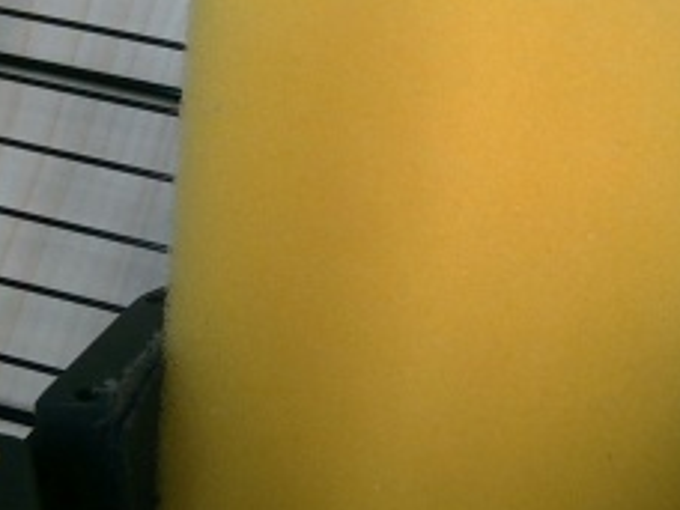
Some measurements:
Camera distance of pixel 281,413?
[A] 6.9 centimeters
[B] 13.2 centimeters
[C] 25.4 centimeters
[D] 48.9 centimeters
[A]
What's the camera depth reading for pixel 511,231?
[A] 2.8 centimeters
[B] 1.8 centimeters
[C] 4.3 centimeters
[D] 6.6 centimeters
[D]
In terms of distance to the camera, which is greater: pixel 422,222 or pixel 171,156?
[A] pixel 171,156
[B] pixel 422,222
[A]
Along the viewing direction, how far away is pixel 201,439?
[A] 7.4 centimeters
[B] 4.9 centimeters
[A]
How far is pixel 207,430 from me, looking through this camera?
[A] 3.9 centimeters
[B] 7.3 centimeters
[B]
